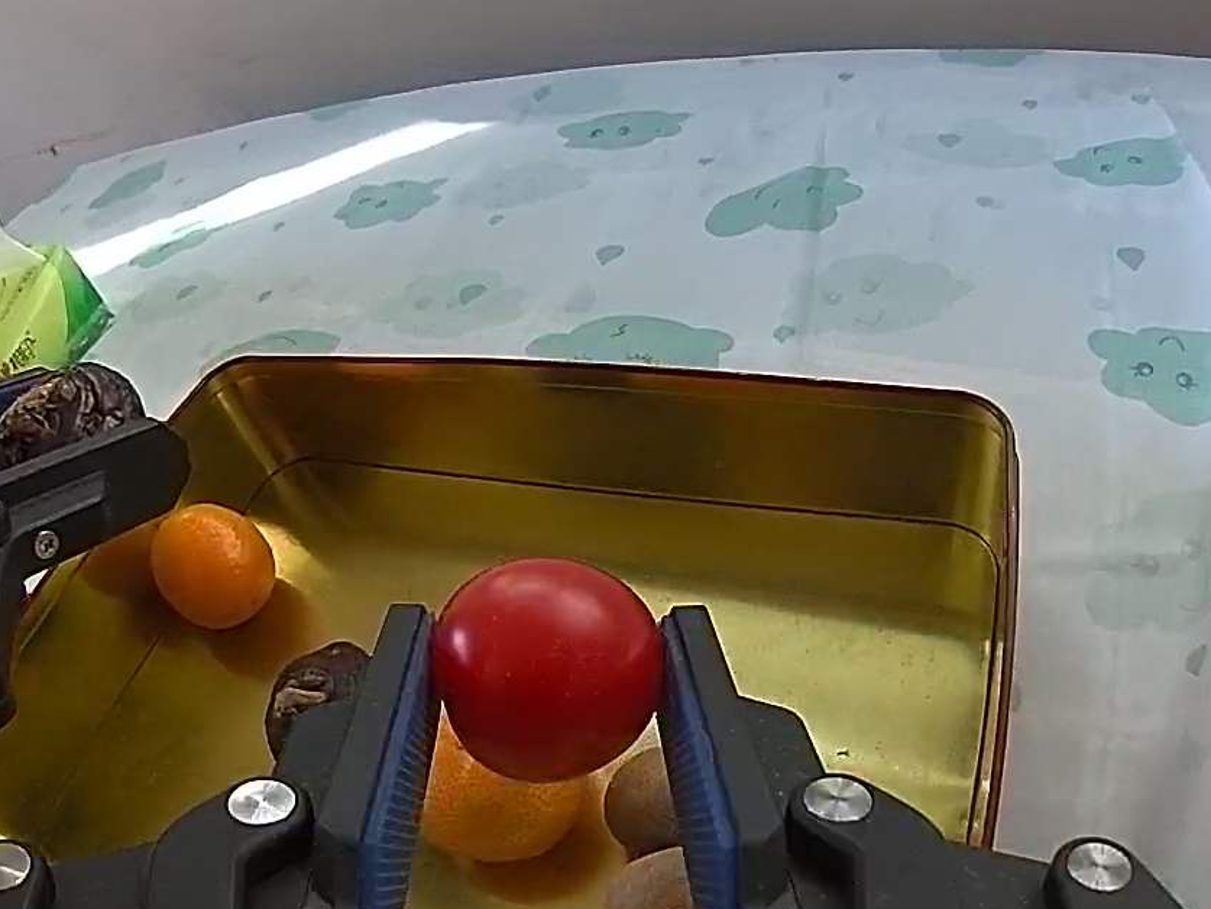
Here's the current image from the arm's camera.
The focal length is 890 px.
If you faced the camera, which of your ears, right or left, would be farther from the small orange @ (209,560)?
A: left B: right
A
Pulled directly away from the camera, would the small orange @ (209,560) lead the way ahead of the red tomato @ (547,659)?
A: no B: yes
B
Nudge the small orange @ (209,560) a little leftward in the picture: are the red tomato @ (547,659) and the small orange @ (209,560) then further apart or closer together?
A: closer together B: further apart
B
